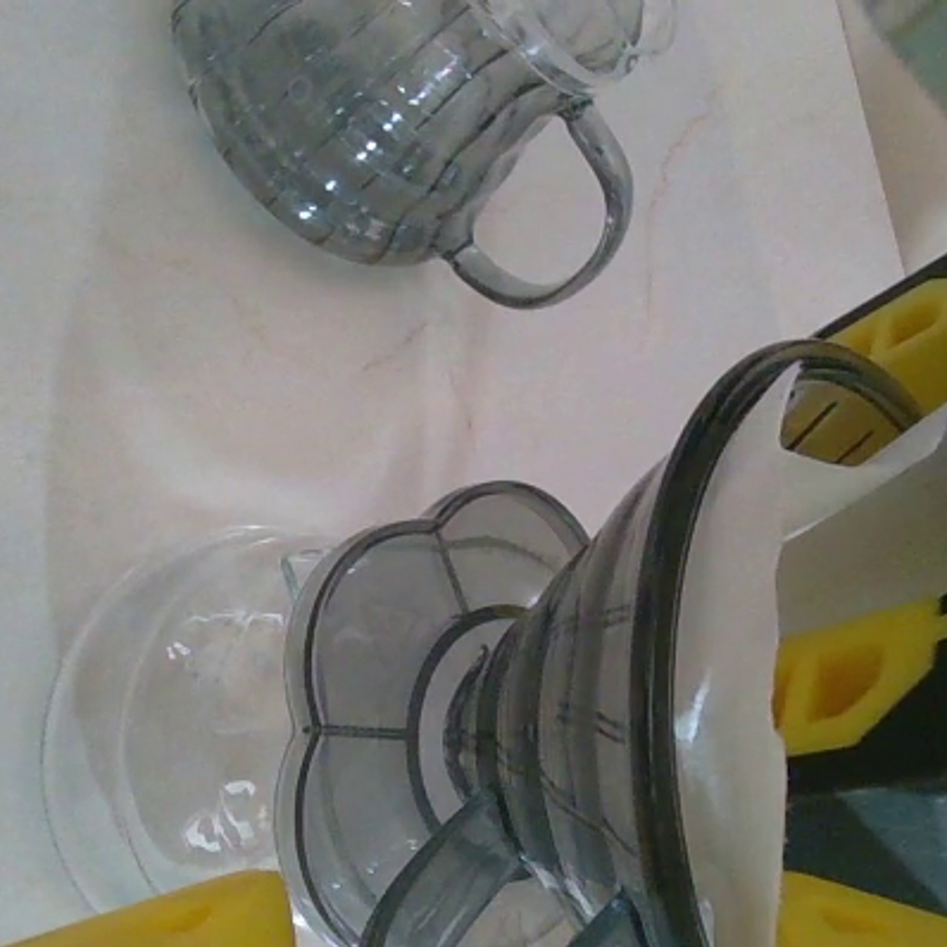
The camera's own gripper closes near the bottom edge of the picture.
[INFO] the smoky grey dripper @ (643, 715) forward offset from the gripper tips along the gripper's axis (mm): 6
[INFO] the handle @ (615, 179) forward offset from the gripper tips along the gripper's axis (mm): 202
[INFO] the white coffee filter @ (857, 548) forward offset from the gripper tips along the gripper's axis (mm): 43
[INFO] Cam view up-or-down from the gripper's centerline for the smoky grey dripper @ (643, 715): up
[INFO] the white coffee filter @ (857, 548) vertical offset from gripper line, end-effector frame (mm): up: 21
